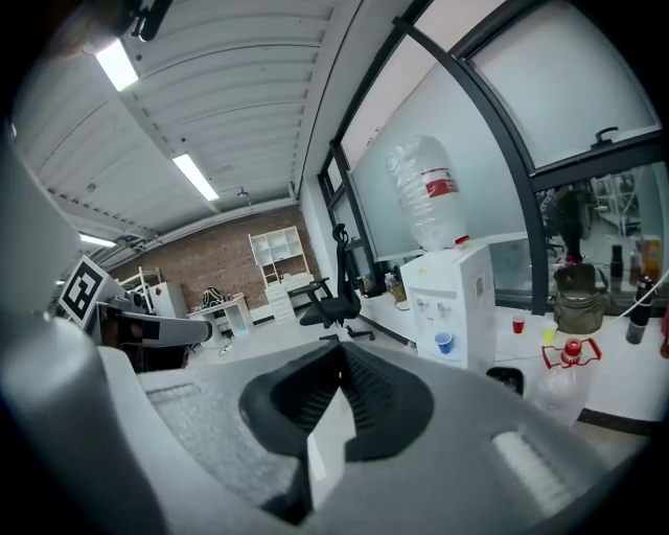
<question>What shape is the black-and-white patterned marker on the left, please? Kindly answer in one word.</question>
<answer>Square</answer>
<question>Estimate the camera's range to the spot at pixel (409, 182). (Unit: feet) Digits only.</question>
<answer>1.8</answer>
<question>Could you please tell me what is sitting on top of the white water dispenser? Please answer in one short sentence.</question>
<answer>A large clear plastic bottle is on top of the water dispenser.</answer>
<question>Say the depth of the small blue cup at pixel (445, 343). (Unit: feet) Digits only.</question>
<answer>1.7</answer>
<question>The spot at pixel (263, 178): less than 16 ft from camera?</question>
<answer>yes</answer>
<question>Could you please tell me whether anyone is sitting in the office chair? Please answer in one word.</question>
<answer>No</answer>
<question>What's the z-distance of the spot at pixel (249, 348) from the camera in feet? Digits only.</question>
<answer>6.9</answer>
